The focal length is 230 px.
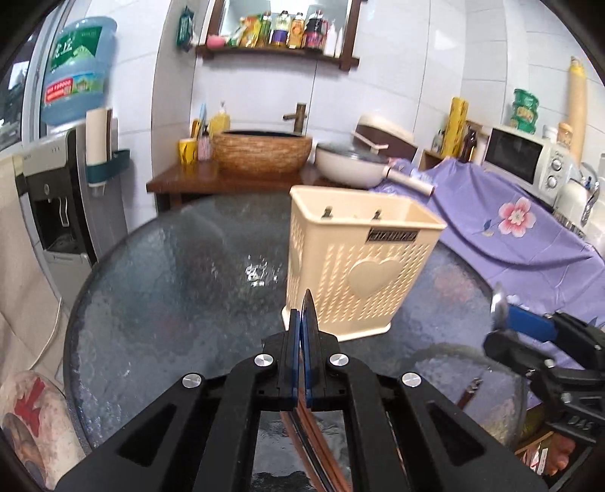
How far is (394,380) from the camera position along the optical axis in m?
0.071

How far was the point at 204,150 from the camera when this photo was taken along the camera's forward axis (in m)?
0.888

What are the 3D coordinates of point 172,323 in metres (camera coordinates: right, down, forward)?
(-0.156, 0.082, 0.240)

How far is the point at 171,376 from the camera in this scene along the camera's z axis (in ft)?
0.603

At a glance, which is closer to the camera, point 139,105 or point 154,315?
point 154,315

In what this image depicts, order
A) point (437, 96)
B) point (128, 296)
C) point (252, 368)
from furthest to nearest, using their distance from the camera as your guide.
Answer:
point (437, 96), point (128, 296), point (252, 368)

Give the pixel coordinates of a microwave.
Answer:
(529, 159)

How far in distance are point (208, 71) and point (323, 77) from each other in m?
0.562

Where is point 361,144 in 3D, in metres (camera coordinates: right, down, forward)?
(0.253, -0.471, 0.884)

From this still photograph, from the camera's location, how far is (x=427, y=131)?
1.052 m

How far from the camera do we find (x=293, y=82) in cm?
88.0

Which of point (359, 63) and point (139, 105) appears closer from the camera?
point (139, 105)

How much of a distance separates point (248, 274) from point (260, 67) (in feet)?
3.398

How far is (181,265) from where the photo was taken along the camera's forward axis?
1.085 feet

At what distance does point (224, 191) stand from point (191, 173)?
187 mm

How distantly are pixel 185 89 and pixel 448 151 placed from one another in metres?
1.321

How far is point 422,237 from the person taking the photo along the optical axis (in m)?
0.189

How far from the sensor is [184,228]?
425 mm
